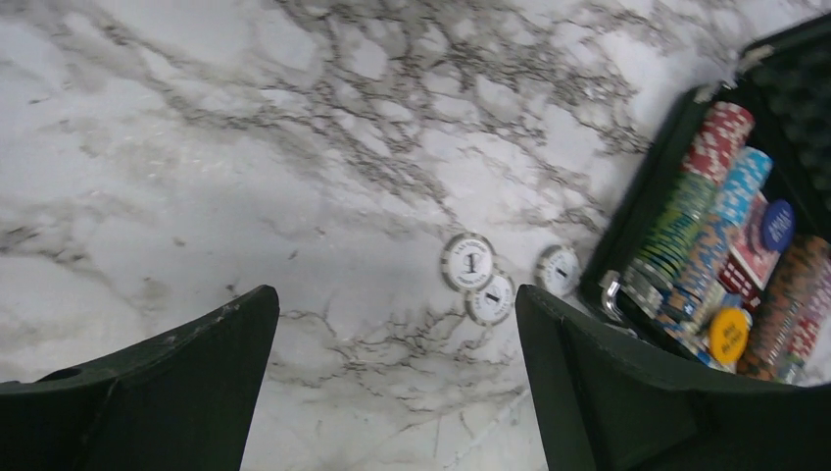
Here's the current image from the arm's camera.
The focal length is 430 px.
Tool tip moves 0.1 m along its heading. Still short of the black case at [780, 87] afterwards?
yes

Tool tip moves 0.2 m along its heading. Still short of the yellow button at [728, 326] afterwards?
no

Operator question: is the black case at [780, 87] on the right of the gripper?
yes

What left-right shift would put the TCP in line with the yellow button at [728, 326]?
27.0 cm to the right, more or less.

